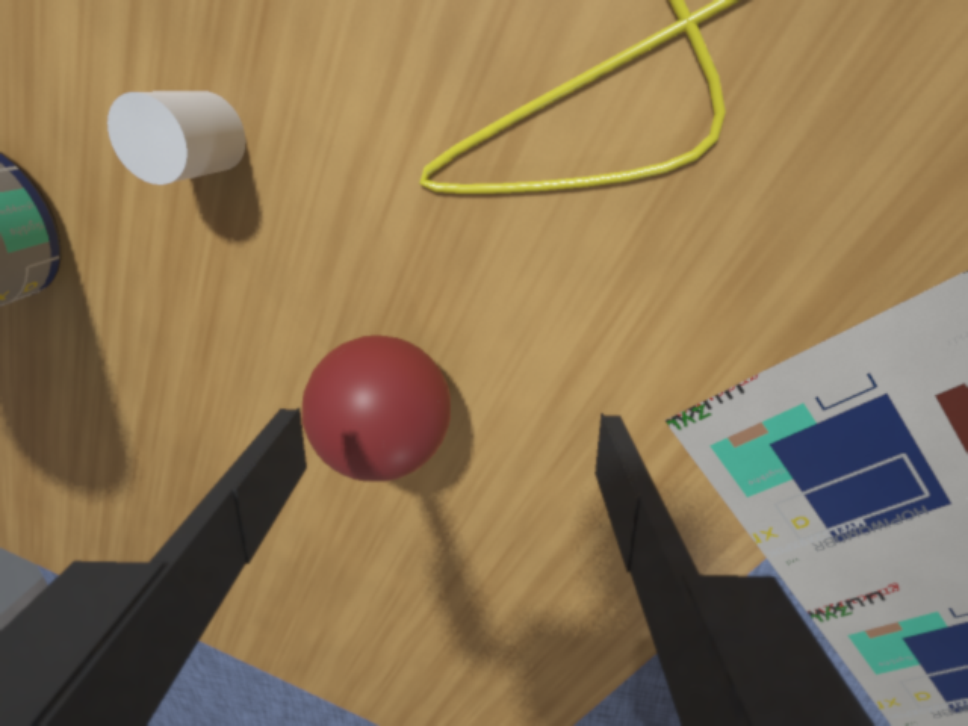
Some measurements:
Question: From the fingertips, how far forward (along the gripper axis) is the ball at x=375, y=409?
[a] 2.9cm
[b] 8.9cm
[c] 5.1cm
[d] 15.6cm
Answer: a

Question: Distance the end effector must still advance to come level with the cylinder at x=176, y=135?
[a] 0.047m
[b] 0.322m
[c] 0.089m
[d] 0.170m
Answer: a

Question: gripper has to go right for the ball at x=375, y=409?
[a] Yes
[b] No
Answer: b

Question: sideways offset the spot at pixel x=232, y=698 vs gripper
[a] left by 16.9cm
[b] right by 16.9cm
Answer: a

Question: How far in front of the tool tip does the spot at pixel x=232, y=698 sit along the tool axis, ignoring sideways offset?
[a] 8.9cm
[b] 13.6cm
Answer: b

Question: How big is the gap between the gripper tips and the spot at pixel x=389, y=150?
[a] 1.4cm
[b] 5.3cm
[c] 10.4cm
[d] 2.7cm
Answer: c

